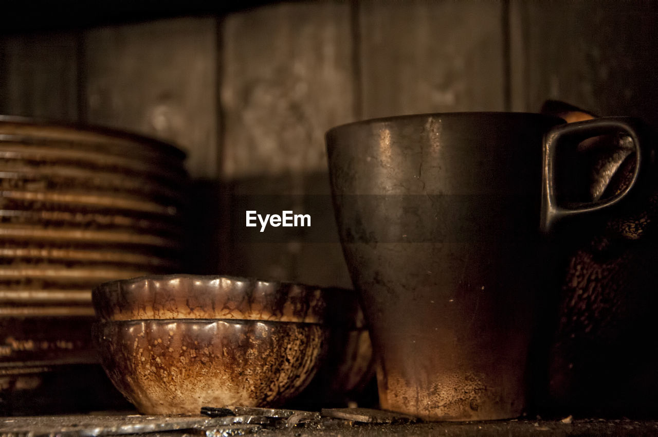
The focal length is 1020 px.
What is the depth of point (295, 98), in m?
0.52
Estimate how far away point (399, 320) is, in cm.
36.9
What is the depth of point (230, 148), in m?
0.52
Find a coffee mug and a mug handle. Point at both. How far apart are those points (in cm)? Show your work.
Coffee mug: at (458, 247), depth ≈ 36.0 cm
Mug handle: at (575, 138), depth ≈ 36.4 cm
Offset in the image plane ≈ 5.7 cm
Depth offset = 36.4 - 36.0 = 0.4 cm
Straight-line distance = sqrt(offset in the image plane^2 + depth offset^2) = sqrt(5.7^2 + 0.4^2) = 5.7 cm
